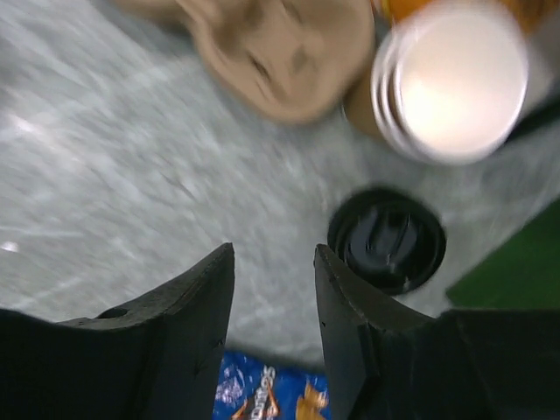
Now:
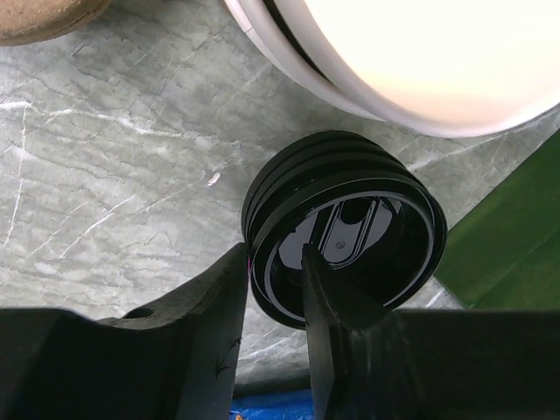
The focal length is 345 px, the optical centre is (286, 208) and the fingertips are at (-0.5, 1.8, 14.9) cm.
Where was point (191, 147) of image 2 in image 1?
[315, 186]
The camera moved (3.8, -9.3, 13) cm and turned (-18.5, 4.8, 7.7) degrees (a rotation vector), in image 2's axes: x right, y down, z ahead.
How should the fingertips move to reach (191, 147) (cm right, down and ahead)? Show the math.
In image 1: (315, 186)
Lens distortion: small
Corrected for the turn = (315, 186) rotated by (18.5, -4.8, -7.7) degrees = (276, 66)
Parallax in x = 276 - 191 = 85 px
Pixels from centre = 276 - 286 = -10 px
Depth = (focal length * move right - pixels from centre * move ahead) / parallax = (345 * 3.8 - (-10) * 13) / 85 = (1311 - (-130)) / 85 = 1441 / 85 = 17.0 cm
Right of the camera = (x - centre x) * depth / focal length = (191 - 286) * 17.0 / 345 = -4.7 cm
Down from the camera = (y - centre y) * depth / focal length = (147 - 208) * 17.0 / 345 = -3.0 cm
Offset = (right, down, depth) - fingertips = (-4.7, -3.0, 17.0) - (-0.5, 1.8, 14.9) = (-4.2, -4.8, 2.1) cm
Would closing now pinch that exact spot? no
